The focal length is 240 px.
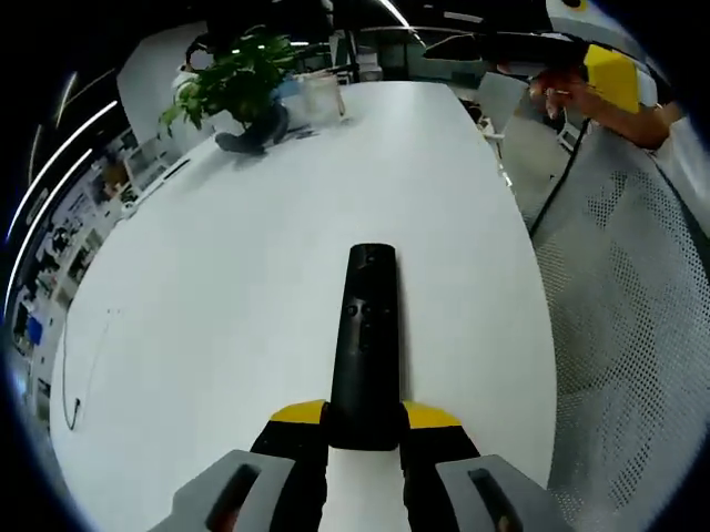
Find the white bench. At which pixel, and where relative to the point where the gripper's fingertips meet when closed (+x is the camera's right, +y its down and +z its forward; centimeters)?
(222, 289), offset (-14.0, -4.7, 7.6)

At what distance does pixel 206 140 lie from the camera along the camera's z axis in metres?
0.72

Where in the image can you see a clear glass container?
(321, 98)

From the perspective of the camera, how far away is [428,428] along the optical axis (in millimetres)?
84

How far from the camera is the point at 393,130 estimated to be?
0.39m

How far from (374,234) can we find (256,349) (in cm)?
14.5

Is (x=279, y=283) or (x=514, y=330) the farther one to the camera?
(x=279, y=283)

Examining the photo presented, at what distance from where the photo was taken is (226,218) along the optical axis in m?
0.27

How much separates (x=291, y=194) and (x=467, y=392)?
289 millimetres

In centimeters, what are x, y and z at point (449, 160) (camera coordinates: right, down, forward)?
(12.2, -18.6, 29.5)

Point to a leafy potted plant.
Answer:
(237, 89)

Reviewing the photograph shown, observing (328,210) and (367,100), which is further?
(367,100)

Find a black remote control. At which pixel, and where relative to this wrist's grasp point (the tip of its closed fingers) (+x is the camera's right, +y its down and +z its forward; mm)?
(366, 343), offset (2, -18, 8)

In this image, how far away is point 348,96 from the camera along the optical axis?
0.69 meters

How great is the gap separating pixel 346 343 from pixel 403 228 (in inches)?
5.06

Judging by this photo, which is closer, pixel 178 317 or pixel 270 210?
pixel 178 317

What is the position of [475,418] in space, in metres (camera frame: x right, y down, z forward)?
(0.068, 0.083, 0.119)

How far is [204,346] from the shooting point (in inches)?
6.55

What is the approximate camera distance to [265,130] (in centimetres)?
40.3

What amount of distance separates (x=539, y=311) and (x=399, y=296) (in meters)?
0.12

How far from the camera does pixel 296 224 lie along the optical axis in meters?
0.24
